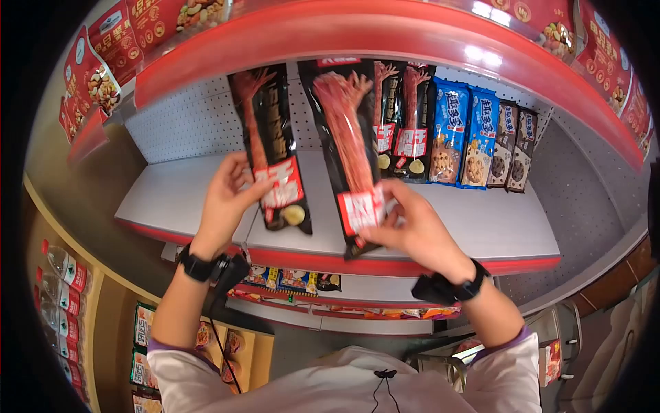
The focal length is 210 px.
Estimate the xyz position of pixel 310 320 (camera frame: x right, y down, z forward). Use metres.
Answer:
(-0.222, 0.707, 1.233)

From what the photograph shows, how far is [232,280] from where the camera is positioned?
24.3cm

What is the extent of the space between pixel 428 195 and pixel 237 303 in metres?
1.480

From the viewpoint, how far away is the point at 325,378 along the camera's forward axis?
30.7 centimetres

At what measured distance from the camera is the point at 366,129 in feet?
0.613

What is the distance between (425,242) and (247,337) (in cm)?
125.5

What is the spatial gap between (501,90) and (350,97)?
0.411 metres

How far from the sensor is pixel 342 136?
186mm

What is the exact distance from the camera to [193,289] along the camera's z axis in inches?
8.17

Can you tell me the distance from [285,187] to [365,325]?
51.00 inches

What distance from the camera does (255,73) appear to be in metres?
0.178

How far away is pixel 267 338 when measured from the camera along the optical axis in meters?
1.288

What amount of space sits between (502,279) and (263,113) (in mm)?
953

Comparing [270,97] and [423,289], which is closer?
[270,97]

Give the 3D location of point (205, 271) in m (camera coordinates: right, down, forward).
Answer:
(-0.178, 0.077, 0.221)

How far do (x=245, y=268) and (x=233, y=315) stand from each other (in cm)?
153.4

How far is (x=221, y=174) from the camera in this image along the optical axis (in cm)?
22.2

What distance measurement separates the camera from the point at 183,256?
20.4cm

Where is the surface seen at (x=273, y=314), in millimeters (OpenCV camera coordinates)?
(-478, 695, 1257)
